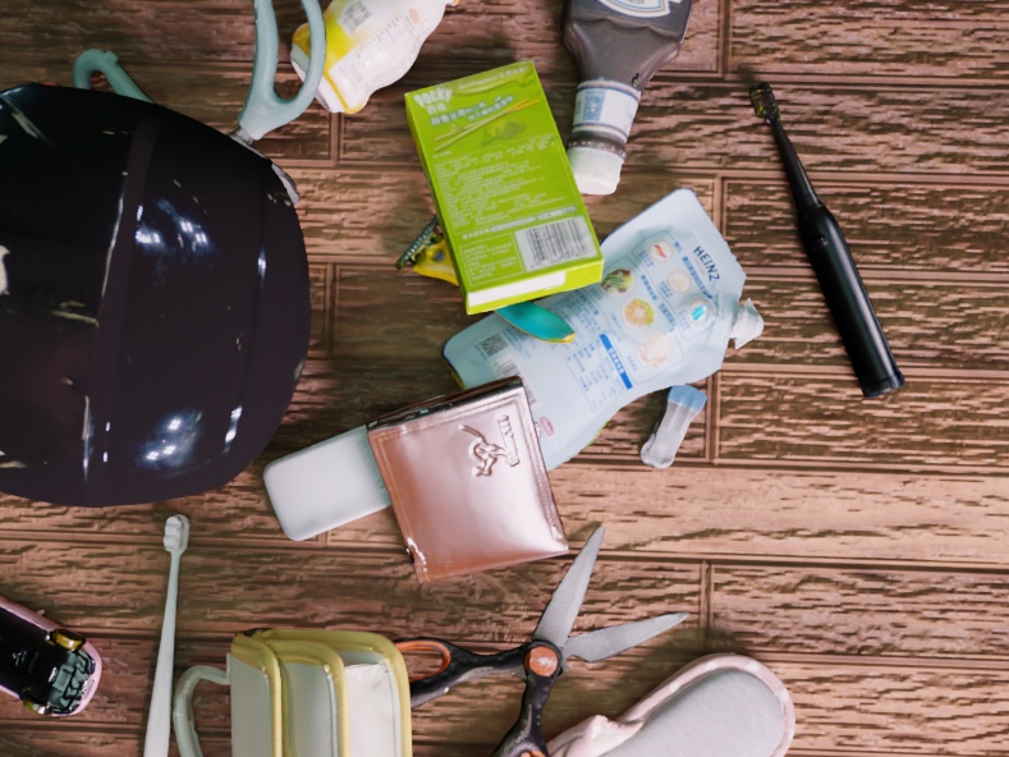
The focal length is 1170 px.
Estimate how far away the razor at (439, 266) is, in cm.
73.2
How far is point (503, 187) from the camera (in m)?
0.712
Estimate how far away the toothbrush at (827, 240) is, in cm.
74.6
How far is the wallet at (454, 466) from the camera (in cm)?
72.5
